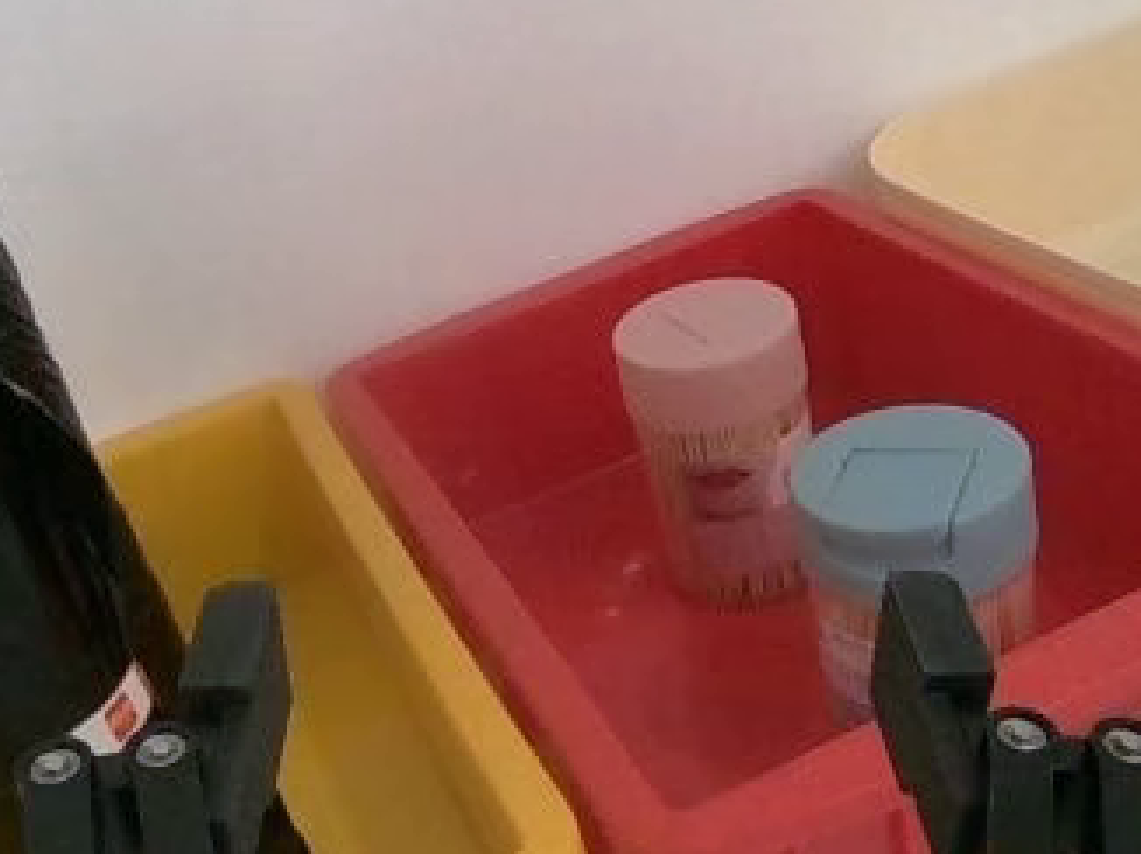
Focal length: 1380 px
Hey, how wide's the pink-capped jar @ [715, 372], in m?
0.046 m.
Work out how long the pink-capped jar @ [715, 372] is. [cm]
9.3 cm.
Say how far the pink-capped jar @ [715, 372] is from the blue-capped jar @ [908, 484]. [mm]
82 mm.
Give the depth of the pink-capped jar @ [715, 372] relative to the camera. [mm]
360 mm.
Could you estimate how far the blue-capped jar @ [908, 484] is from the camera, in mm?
291 mm.
